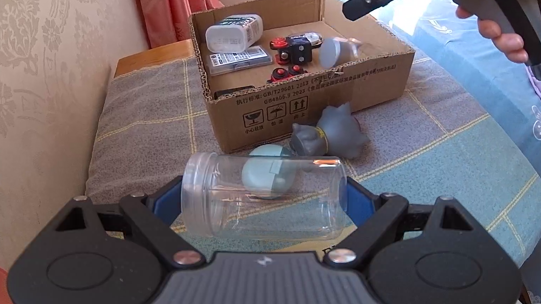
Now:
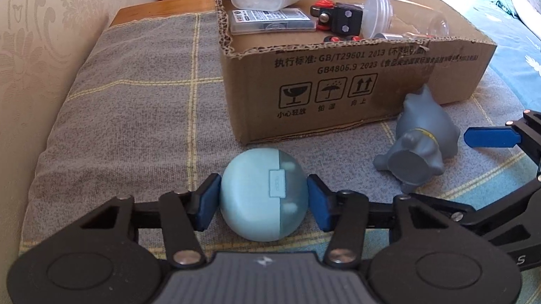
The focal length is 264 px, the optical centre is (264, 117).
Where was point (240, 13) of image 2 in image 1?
[215, 57]
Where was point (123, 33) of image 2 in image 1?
[128, 82]
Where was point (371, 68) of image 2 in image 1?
[301, 93]
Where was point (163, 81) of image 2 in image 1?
[168, 118]
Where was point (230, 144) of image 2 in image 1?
[220, 155]
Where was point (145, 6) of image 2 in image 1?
[140, 55]
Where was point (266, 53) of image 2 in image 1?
[230, 98]
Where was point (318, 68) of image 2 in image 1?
[264, 100]
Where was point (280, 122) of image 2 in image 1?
[248, 136]
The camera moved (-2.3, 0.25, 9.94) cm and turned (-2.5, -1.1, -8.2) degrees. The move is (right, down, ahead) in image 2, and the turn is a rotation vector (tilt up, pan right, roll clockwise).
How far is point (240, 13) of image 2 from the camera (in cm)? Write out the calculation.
In image 1: (215, 57)
Lens distortion: too large to triangulate
Depth ≈ 27.1 cm
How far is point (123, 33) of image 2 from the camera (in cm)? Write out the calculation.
In image 1: (128, 82)
Lens distortion: too large to triangulate
Depth ≈ 29.2 cm
